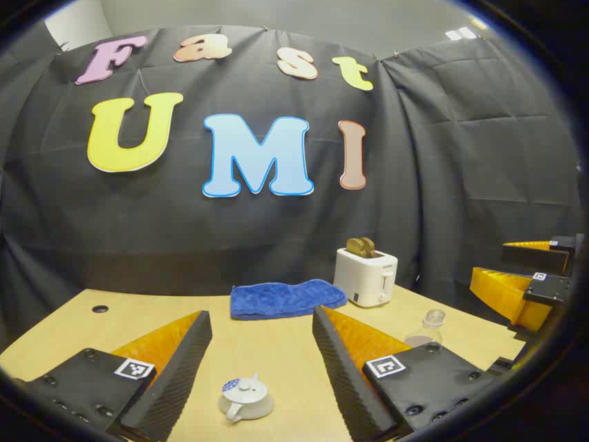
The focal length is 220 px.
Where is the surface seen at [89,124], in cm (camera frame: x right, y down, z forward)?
(-70.6, -39.9, 44.5)

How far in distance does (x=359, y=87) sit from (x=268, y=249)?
95.6 cm

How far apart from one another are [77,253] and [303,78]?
1189mm

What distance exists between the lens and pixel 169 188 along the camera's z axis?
0.608 metres

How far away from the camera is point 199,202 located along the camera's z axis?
64.6cm

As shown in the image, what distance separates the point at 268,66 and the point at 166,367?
1.015m

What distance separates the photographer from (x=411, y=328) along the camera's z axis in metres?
0.492

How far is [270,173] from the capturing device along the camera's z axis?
72.6 cm

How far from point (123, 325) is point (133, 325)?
0.032 metres

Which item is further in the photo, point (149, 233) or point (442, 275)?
point (442, 275)

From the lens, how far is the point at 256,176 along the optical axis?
0.705 metres

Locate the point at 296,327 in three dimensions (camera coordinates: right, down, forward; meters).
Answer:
(0.018, 0.332, 0.544)

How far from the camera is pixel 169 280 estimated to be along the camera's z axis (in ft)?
2.075

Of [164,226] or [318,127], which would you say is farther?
[318,127]

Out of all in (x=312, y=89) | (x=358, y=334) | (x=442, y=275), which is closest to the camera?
(x=358, y=334)

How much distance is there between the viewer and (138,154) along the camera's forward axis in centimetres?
53.4

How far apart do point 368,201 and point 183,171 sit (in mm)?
731

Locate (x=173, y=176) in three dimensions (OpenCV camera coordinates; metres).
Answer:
(-0.379, -0.163, 0.610)

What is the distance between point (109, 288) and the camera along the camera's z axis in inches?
21.71

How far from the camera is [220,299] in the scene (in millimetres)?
689

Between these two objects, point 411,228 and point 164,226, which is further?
point 411,228

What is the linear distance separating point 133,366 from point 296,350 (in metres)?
0.474

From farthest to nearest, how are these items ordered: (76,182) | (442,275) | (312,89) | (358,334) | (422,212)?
(422,212)
(442,275)
(312,89)
(76,182)
(358,334)
